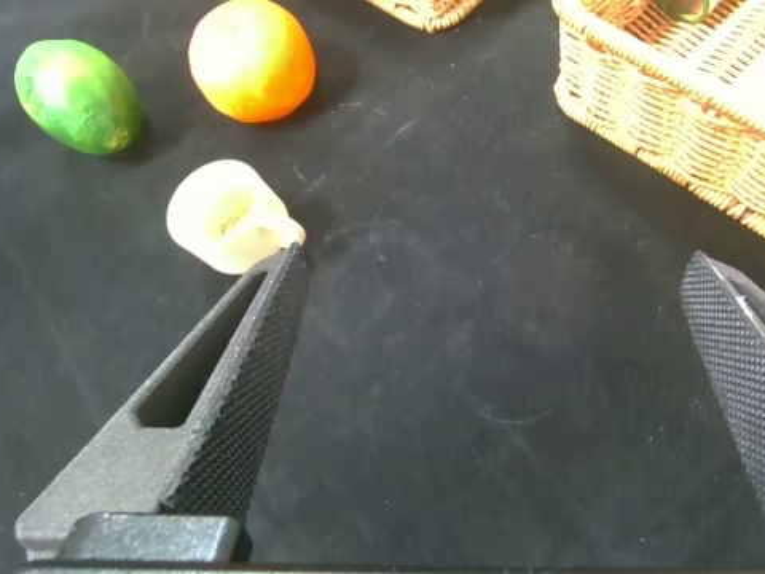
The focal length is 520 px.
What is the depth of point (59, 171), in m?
0.36
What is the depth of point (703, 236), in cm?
25.6
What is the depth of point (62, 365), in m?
0.30
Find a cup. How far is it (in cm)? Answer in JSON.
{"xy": [230, 216], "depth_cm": 27.2}
